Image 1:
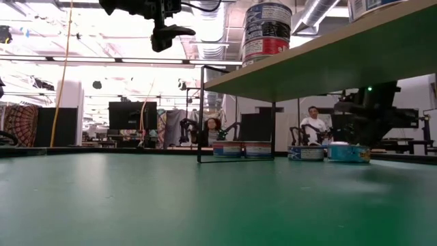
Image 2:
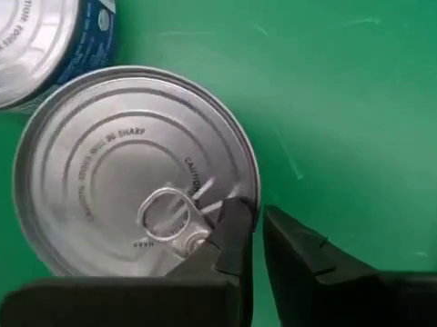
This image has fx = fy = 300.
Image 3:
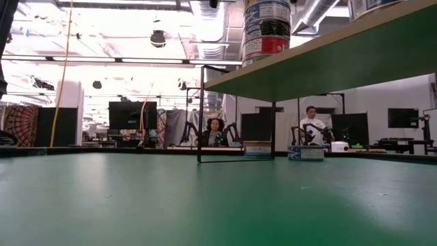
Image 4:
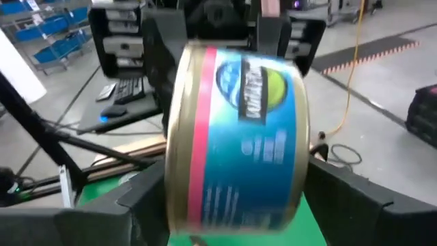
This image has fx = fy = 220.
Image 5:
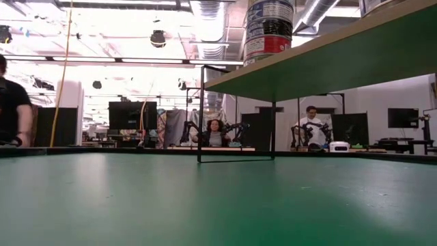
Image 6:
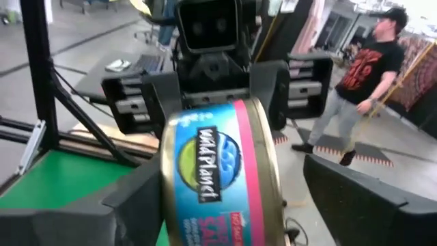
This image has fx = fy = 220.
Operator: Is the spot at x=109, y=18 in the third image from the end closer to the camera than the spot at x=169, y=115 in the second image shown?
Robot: No.
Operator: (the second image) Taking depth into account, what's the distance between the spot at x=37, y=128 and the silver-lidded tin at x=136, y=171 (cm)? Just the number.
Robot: 3.6
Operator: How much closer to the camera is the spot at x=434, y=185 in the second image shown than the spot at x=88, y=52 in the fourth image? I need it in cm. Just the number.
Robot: 556.3
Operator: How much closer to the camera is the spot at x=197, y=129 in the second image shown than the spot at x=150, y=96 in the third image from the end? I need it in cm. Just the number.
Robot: 94.4
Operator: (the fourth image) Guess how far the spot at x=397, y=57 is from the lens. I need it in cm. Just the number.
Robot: 268.7
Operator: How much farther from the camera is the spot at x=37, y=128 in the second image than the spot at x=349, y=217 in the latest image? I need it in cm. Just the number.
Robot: 2.5
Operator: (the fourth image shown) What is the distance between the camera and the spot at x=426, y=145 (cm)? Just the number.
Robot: 159.2
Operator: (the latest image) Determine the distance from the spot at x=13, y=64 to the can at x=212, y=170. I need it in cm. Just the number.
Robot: 342.7
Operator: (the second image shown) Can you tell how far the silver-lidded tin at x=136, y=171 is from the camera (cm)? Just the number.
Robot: 10.1
